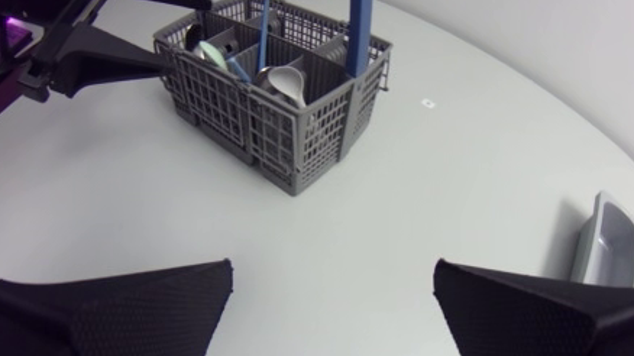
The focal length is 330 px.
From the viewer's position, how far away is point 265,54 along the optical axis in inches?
12.61

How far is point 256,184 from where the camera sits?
1.116 feet

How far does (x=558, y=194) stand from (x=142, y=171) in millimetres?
525

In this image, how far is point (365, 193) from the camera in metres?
0.341

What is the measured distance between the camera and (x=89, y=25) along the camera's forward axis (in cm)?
15.4

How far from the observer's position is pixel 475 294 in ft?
0.241

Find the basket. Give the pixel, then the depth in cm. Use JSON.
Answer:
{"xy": [278, 100], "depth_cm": 23.8}

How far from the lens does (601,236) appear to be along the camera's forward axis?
0.310 meters

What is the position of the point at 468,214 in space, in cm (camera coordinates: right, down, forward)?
(16.5, 4.0, 33.2)

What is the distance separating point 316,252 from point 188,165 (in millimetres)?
173

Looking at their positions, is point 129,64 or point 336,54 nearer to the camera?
point 129,64

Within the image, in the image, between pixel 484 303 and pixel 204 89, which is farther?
pixel 204 89

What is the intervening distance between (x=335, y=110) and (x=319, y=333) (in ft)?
0.620

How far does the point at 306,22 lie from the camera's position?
35.2cm

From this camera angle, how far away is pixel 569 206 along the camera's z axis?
348 millimetres

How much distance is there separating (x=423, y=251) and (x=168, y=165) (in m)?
0.288

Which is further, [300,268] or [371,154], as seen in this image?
[371,154]

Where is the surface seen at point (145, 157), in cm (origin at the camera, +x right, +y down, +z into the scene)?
(-20.4, -2.6, 35.4)
